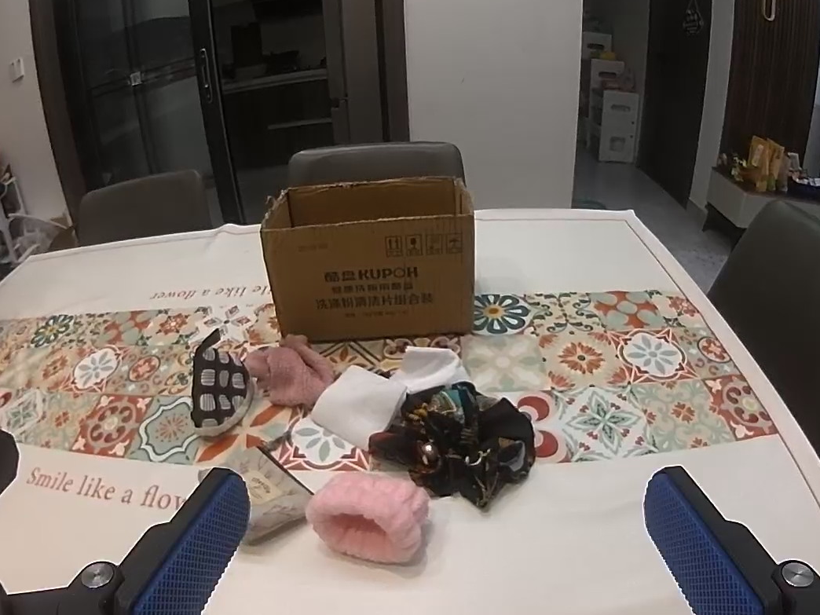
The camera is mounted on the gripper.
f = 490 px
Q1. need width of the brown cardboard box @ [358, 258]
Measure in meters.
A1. about 0.228 m

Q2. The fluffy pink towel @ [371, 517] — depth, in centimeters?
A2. about 32.1 cm

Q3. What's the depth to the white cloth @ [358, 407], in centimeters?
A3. about 45.4 cm

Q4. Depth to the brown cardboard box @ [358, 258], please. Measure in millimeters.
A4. about 504 mm

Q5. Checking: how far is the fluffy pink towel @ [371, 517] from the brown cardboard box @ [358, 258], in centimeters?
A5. about 28.0 cm

